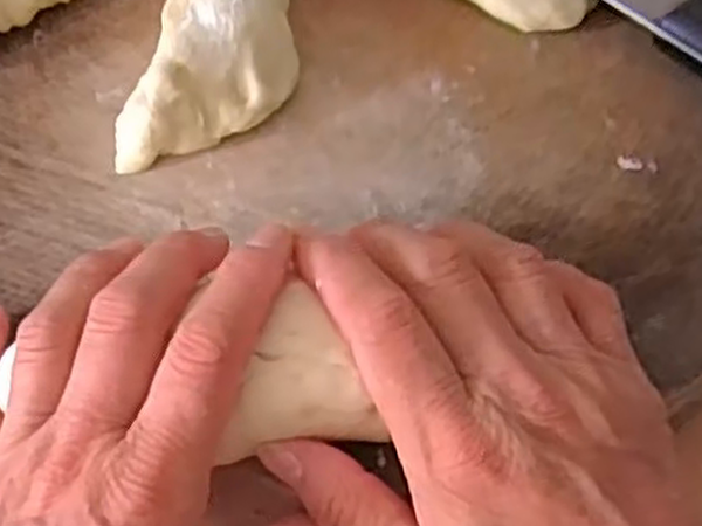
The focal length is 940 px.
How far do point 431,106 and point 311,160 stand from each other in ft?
0.157

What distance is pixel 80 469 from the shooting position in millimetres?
219

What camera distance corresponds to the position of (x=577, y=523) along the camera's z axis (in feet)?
0.744

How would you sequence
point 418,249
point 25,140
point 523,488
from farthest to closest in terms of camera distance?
1. point 25,140
2. point 418,249
3. point 523,488

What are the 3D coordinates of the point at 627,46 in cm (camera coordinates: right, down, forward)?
(9.9, -7.8, 35.8)

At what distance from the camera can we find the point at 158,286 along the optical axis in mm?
239

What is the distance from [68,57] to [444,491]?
217 mm

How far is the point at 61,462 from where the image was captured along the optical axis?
220mm

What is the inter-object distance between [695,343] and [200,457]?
15.5 cm

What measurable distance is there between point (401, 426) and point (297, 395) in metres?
0.028

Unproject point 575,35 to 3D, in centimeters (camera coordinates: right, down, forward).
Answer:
(8.0, -8.2, 35.9)

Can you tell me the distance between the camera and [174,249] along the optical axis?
25.1cm

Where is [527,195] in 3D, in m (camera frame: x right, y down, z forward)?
(0.057, -0.022, 0.318)

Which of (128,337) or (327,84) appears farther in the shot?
(327,84)

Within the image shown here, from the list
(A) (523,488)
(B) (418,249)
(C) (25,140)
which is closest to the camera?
(A) (523,488)

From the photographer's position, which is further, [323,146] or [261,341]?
[323,146]

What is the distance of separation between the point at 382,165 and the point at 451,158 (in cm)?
2.3

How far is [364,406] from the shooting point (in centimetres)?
24.2

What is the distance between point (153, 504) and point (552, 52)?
0.226 meters

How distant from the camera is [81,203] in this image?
1.005 feet

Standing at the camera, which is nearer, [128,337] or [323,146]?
[128,337]

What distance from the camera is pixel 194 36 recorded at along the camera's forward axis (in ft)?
1.018

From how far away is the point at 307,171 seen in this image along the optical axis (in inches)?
12.55
